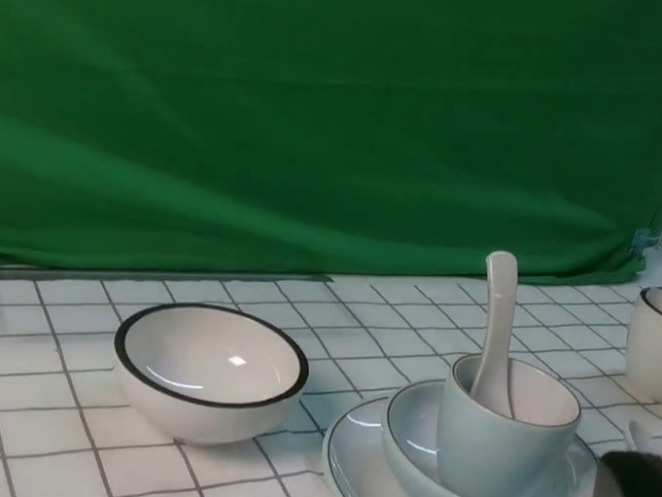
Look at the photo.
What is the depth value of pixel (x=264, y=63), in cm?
68
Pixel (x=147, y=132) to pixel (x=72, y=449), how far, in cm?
27
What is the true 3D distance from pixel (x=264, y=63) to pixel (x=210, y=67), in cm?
4
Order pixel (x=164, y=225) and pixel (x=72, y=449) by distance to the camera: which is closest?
pixel (x=72, y=449)
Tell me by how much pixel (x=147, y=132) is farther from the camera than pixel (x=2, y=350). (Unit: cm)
11
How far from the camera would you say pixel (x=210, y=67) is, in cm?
66
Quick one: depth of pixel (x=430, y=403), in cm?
53
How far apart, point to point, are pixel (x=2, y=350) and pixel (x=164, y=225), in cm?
18
